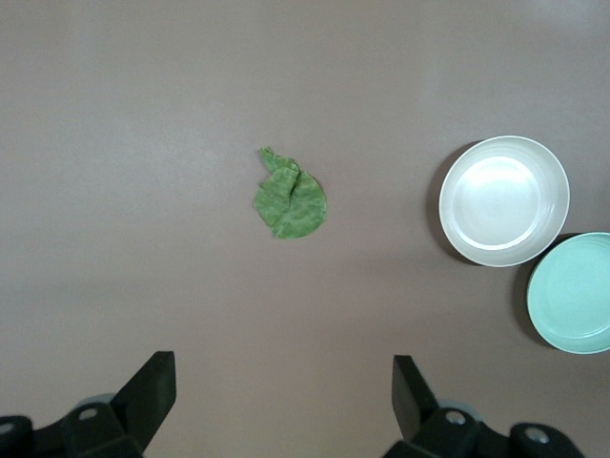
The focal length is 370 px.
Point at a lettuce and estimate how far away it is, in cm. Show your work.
Location: (291, 199)
Edge pixels: (258, 211), (309, 174)
Apparent span = sqrt((309 - 258)^2 + (211 - 174)^2) = 63 px
Physical span ≈ 9.7 cm
Depth = focal length * physical span / apparent span = 370 * 9.7 / 63 = 57.0 cm
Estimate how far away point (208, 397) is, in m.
0.620
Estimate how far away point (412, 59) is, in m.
0.547
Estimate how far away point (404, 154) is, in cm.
56.7
